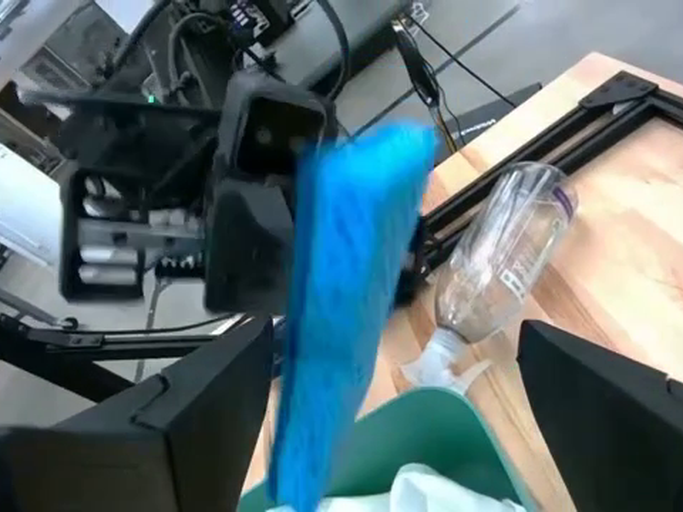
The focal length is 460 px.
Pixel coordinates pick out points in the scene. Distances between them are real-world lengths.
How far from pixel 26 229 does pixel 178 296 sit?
6.045 feet

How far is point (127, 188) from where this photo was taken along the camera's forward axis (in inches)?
8.03

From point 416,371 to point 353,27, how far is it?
27.53 inches

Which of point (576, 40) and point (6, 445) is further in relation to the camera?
point (576, 40)

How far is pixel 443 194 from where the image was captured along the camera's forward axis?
64.4 cm

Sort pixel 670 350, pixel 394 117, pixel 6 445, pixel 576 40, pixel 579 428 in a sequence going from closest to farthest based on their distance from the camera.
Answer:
pixel 6 445 < pixel 579 428 < pixel 670 350 < pixel 576 40 < pixel 394 117

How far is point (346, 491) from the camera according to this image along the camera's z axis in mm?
384

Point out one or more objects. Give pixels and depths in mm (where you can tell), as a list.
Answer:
- clear empty bottle [504, 263]
- sponge [340, 306]: 106 mm

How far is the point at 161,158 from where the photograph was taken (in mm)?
261

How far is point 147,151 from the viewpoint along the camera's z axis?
0.848 ft

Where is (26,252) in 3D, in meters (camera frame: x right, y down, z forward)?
(-2.699, -0.029, 3.989)

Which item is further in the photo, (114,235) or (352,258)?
(114,235)

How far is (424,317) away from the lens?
1.756 ft

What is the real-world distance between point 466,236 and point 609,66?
0.334m

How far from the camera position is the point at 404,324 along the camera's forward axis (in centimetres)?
54.8

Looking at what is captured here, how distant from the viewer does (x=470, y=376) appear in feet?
1.379

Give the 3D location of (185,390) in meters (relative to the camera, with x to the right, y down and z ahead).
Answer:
(-0.024, 0.020, 0.070)

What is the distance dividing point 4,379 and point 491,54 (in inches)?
167.93
